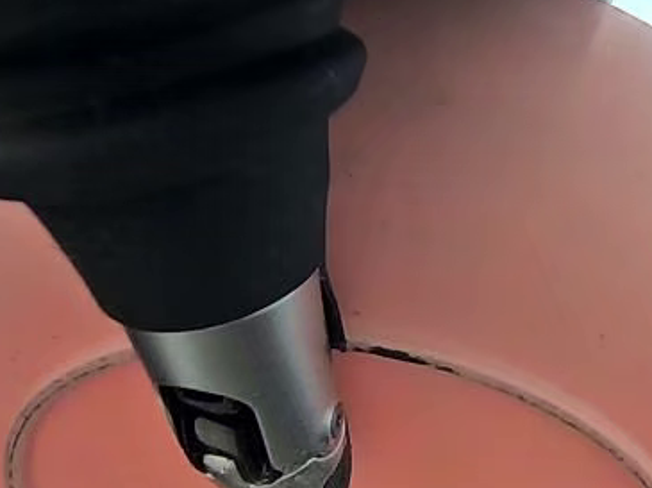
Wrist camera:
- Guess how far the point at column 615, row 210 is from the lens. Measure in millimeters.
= 82
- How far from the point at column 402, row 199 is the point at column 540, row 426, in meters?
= 0.047
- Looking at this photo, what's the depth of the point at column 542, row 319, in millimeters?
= 84
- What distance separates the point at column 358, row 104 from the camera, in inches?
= 3.3
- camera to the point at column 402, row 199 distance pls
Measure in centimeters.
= 8.2
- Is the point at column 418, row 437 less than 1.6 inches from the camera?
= no
